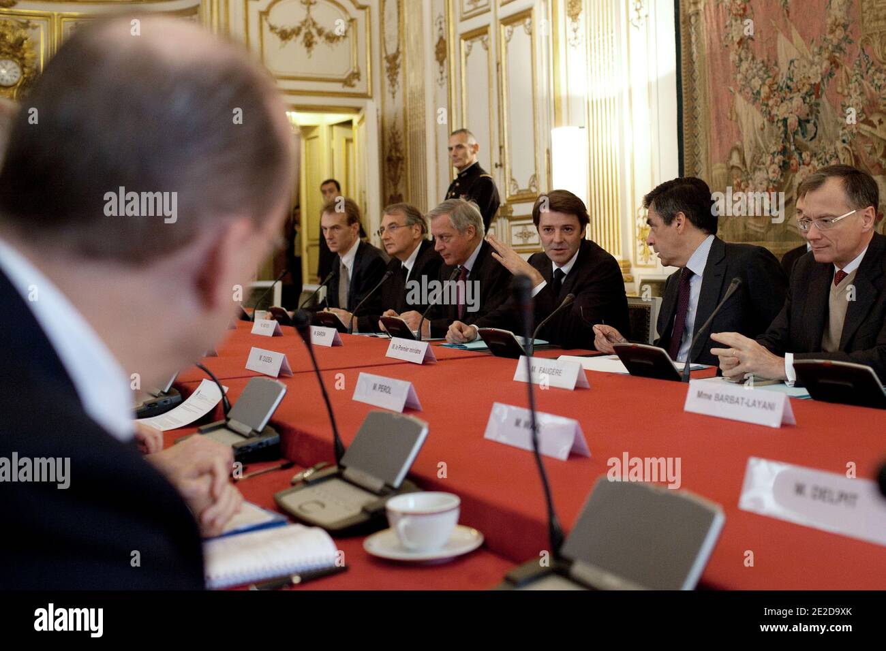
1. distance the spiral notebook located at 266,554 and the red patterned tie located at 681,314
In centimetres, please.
About 239.3 cm.
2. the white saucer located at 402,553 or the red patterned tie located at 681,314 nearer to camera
The white saucer.
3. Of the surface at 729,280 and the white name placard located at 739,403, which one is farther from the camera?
The surface at 729,280.
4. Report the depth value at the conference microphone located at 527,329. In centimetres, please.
About 166.8 cm.
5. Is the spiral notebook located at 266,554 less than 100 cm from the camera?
No.
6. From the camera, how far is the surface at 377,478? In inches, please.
About 75.3 in.
